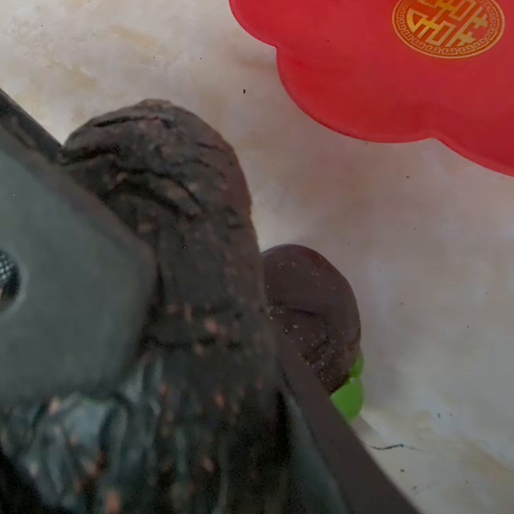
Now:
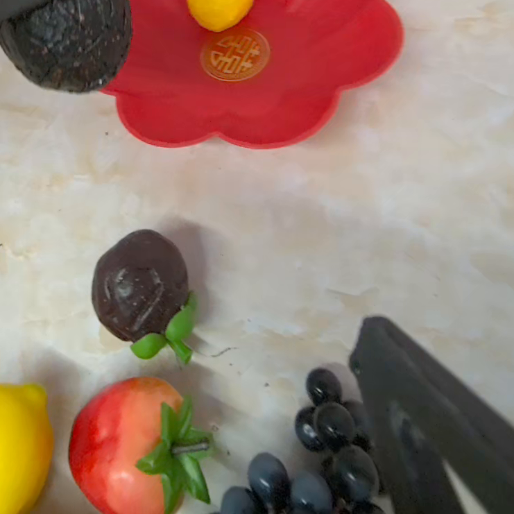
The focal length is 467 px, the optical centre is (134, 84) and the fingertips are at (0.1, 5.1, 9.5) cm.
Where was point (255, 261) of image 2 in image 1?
[456, 328]
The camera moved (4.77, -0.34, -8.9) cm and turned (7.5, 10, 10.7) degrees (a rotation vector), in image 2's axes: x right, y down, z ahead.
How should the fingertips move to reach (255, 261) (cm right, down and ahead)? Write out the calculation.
Same point in image 1: (456, 328)
Lens distortion: small
Without the rotation = (456, 328) rotated by (-7.5, -10, -10.7) degrees = (406, 323)
Disparity in x = 406 - 255 = 151 px
Pixels from centre = 406 - 134 = 272 px
Depth = (focal length * move right - pixels from centre * move ahead) / disparity = (467 * 4.77 - 272 * (-8.9)) / 151 = (2227.59 - (-2420.8)) / 151 = 4648.39 / 151 = 30.8 cm
Right of the camera: about 8.0 cm
Down from the camera: about 10.9 cm
Offset = (right, down, depth) - fingertips = (8.0, 10.9, 30.8) - (0.1, 5.1, 9.5) = (7.9, 5.8, 21.3) cm
Is that point where the fingertips would close? no
